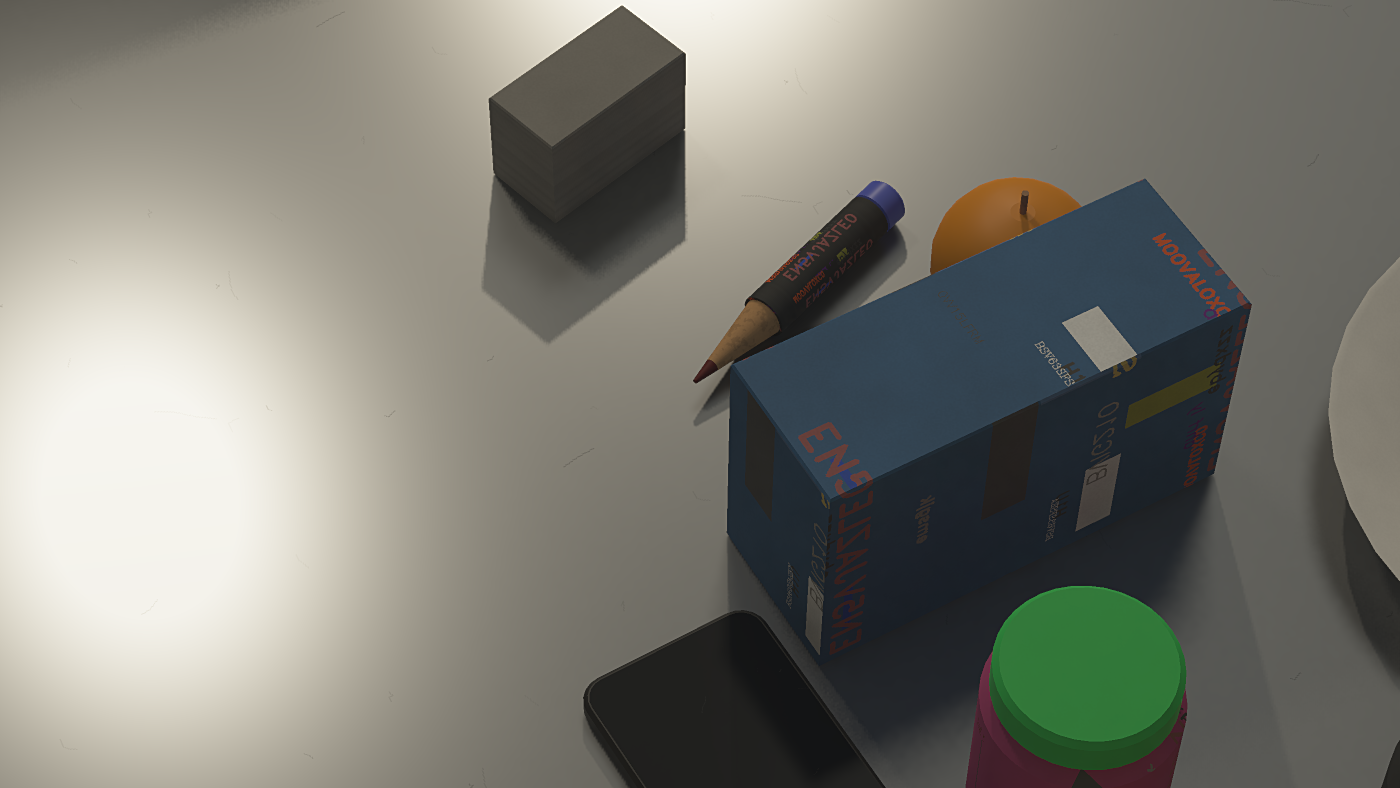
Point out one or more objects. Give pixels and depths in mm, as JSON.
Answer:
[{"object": "jar", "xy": [1080, 696], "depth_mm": 978}, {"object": "block", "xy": [588, 113], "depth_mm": 1196}]

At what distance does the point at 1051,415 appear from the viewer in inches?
41.85

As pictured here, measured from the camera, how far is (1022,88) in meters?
1.261

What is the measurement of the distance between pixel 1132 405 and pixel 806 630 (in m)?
0.130

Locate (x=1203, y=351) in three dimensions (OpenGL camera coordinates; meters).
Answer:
(0.163, 0.014, -1.085)

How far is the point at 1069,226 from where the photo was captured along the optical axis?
1096 mm

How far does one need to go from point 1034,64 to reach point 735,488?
0.251 metres

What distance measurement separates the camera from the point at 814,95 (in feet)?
4.128

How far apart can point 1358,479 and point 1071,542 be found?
0.324 ft

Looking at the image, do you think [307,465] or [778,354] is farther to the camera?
[307,465]

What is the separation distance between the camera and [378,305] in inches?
47.13

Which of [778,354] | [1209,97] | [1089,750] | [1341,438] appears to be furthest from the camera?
[1209,97]

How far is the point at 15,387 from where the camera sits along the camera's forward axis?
3.852 ft

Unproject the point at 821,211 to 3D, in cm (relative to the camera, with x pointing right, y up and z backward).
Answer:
(4.5, 6.7, -122.4)

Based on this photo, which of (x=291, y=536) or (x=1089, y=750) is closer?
(x=1089, y=750)

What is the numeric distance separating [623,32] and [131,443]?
23.4cm

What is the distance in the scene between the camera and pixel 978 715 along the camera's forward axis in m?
1.004

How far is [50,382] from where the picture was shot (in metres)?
1.176
